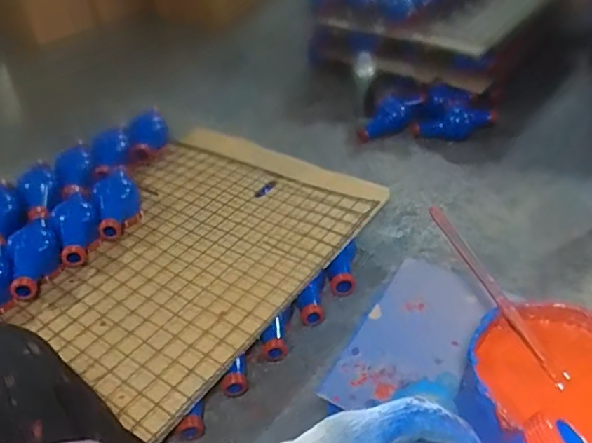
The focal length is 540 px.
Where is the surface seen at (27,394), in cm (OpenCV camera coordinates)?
(-21.0, 13.5, 41.9)

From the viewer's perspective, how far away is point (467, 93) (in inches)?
54.93

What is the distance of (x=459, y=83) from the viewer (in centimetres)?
140.4

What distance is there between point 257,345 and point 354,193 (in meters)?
0.37

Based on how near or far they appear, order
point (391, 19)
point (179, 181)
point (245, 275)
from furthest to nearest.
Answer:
point (391, 19) > point (179, 181) > point (245, 275)

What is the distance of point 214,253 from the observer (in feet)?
3.31

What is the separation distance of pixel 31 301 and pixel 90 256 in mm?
139

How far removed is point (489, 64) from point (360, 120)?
0.36 metres

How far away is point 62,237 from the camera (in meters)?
1.01

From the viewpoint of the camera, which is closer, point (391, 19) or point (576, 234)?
point (576, 234)

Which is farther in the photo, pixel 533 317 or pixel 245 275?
pixel 245 275

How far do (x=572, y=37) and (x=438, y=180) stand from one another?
76.0 cm

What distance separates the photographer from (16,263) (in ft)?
3.15

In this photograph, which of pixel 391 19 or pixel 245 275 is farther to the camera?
pixel 391 19

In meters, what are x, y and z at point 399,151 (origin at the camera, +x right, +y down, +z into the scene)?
(0.265, -0.178, 1.374)

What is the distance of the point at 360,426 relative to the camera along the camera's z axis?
0.954 ft

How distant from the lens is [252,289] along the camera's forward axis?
93.2cm

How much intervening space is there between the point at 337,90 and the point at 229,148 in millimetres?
458

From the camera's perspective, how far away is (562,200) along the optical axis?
120.7 centimetres

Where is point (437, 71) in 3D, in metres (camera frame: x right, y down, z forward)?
(0.372, -0.394, 1.414)

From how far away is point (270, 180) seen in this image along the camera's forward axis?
3.848 ft

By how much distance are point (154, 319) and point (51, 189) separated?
0.51 meters

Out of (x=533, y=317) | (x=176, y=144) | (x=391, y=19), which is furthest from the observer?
(x=391, y=19)
